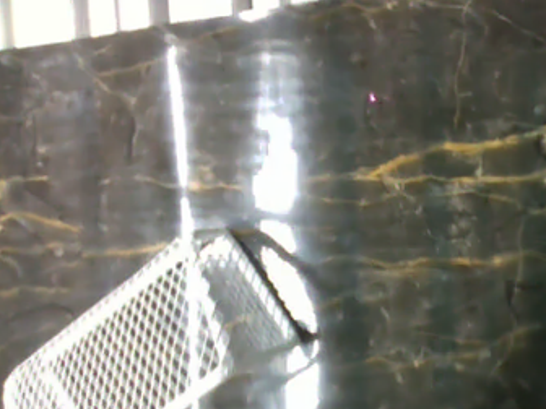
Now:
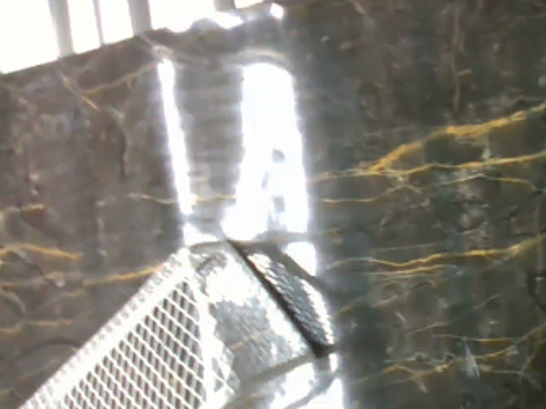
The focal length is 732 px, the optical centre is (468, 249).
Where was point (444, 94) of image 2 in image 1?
[445, 113]
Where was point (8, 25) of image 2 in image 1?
[26, 0]
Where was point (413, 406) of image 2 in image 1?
[389, 395]
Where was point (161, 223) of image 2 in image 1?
[163, 205]
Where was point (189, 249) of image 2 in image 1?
[192, 234]
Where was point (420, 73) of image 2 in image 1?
[423, 90]
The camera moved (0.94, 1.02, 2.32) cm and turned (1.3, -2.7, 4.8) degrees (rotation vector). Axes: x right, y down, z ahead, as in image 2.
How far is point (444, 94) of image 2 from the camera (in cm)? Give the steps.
Match in image 1: (445, 113)
Lens distortion: small
Corrected for the turn = (445, 113) rotated by (-1.3, 2.7, -4.8) degrees = (469, 131)
Parallax in y = 131 - 94 = 37 px
Pixels from centre = 131 - 249 = -118 px
Depth = (focal length * move down - pixels from centre * move ahead) / parallax = (732 * 1.02 - (-118) * 2.32) / 37 = (746.64 - (-273.76)) / 37 = 1020.4 / 37 = 27.6 cm
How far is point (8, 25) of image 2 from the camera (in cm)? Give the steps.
Match in image 1: (26, 0)
Lens distortion: small
Corrected for the turn = (26, 0) rotated by (-1.3, 2.7, -4.8) degrees = (57, 60)
Parallax in x = 57 - 8 = 49 px
Pixels from centre = 57 - 468 = -411 px
Depth = (focal length * move right - pixels from centre * move ahead) / parallax = (732 * 0.94 - (-411) * 2.32) / 49 = (688.08 - (-953.52)) / 49 = 1641.6 / 49 = 33.5 cm
